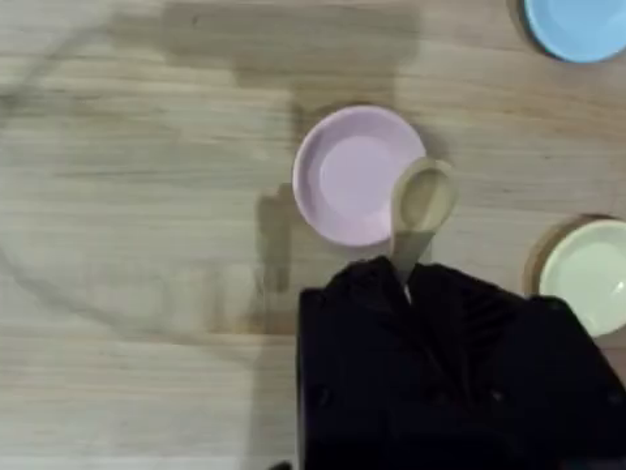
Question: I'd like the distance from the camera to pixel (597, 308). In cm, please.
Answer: 32.8 cm

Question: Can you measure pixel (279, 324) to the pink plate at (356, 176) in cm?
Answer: 10.4 cm

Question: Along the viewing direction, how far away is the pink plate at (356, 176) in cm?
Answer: 28.0 cm

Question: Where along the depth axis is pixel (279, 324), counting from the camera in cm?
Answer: 30.1 cm

